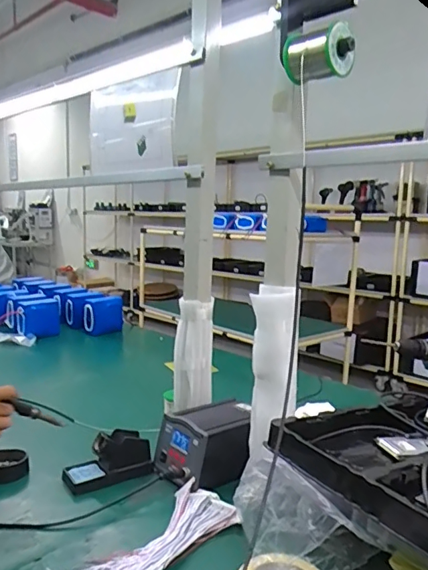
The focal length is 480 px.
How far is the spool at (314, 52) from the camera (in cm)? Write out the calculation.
Endpoints: (281, 53), (354, 53)
True span ≈ 10.6 cm
Span in pixels = 354 − 281 = 73 px
Depth = focal length × true span ÷ span in pixels = 480 × 10.6 ÷ 73 = 69.7 cm
